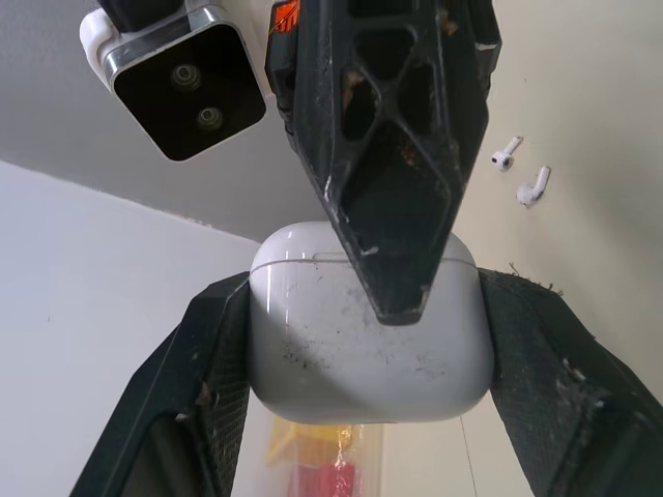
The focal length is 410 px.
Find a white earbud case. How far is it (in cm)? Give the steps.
Pixel: (369, 330)
Edge pixels: (251, 322), (486, 322)
Apparent size = 486 − 251 = 235 px
Actual size ≈ 5.0 cm
Distance from the camera = focal length × actual size ÷ apparent size = 410 × 5.0 ÷ 235 = 8.7 cm
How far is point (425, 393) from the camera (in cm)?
8.1
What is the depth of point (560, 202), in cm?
27.5
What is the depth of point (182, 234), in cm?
89.6
